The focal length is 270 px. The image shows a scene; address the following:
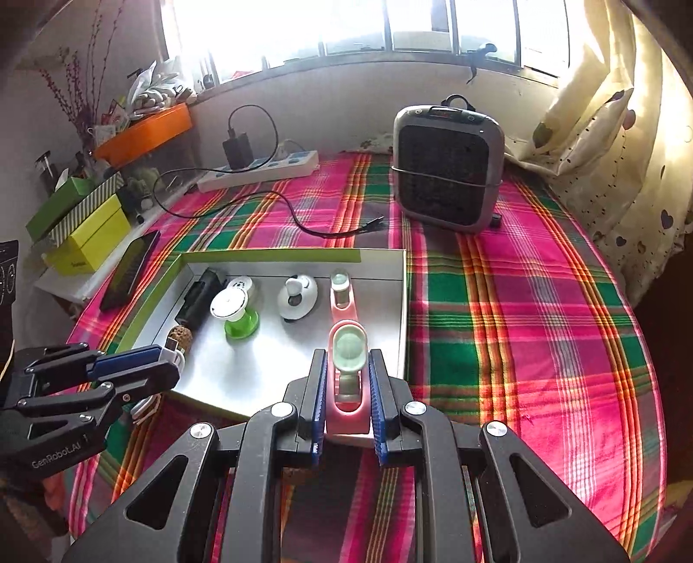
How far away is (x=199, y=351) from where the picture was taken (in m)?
0.207

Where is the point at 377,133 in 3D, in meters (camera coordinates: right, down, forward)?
(0.070, -0.327, 0.484)

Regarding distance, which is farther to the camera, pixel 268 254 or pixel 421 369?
pixel 268 254

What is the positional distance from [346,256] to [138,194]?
62.3 cm

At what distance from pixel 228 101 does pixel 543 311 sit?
0.720 metres

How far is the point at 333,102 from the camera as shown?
0.458 metres

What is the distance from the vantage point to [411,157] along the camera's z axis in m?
0.242

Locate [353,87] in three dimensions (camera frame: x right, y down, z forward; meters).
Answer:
(0.019, -0.414, 0.428)

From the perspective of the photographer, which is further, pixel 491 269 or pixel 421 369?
pixel 491 269

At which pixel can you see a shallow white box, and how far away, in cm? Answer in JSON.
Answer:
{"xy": [392, 346], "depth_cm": 19.0}

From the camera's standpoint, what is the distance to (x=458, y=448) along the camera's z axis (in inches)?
2.37

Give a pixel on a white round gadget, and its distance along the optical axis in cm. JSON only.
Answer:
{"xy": [298, 297], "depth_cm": 20.8}

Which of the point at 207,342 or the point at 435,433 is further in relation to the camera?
the point at 207,342

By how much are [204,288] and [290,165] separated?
289mm

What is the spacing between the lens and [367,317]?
211 mm

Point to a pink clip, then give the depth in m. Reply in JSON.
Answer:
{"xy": [341, 292], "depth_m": 0.203}

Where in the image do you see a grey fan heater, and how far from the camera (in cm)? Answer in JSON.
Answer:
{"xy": [448, 166], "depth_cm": 22.6}

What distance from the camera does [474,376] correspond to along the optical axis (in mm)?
165

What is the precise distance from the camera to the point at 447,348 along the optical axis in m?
0.184

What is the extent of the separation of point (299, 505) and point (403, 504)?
0.062 m

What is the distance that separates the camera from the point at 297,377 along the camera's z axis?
18.3 cm
